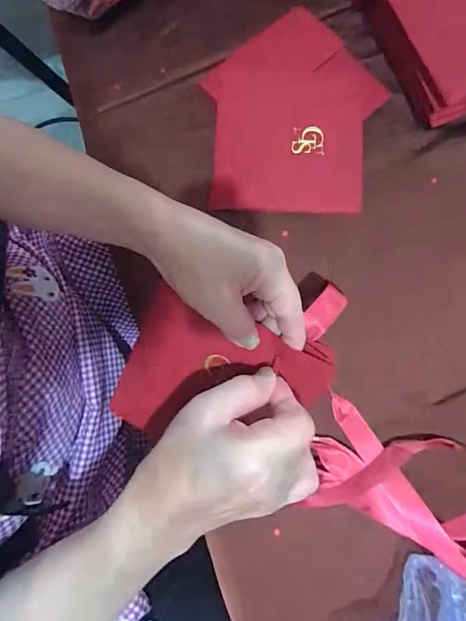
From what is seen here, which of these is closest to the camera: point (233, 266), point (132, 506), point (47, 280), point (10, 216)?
point (233, 266)

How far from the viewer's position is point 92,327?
0.44 metres

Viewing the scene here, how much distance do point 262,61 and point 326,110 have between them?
81 mm

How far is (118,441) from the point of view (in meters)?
0.45

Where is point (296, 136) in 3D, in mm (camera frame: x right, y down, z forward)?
(61, -172, 360)

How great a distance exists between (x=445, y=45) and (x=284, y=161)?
0.17 m

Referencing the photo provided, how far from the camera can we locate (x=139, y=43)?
37.2 cm

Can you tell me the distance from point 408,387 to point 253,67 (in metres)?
0.34

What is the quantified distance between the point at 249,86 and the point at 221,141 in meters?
0.06

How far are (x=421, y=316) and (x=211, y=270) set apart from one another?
9.25 inches

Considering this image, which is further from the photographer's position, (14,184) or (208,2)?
(208,2)

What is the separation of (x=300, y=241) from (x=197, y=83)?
188 millimetres

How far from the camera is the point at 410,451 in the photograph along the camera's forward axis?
0.35 m

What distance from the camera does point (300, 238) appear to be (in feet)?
1.22

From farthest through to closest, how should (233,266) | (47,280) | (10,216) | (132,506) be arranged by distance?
(47,280) → (10,216) → (132,506) → (233,266)

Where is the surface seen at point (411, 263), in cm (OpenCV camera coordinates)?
(17.0, -5.2, 37.8)

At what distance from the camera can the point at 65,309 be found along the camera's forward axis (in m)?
0.41

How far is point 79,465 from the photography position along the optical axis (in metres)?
0.42

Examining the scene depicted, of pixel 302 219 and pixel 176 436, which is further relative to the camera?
pixel 302 219

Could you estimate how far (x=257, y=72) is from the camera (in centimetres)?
36.1

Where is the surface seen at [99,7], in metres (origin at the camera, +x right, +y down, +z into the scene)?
(-0.126, -0.289, 0.332)

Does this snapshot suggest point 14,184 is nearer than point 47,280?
Yes

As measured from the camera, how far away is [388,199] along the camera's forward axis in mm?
372
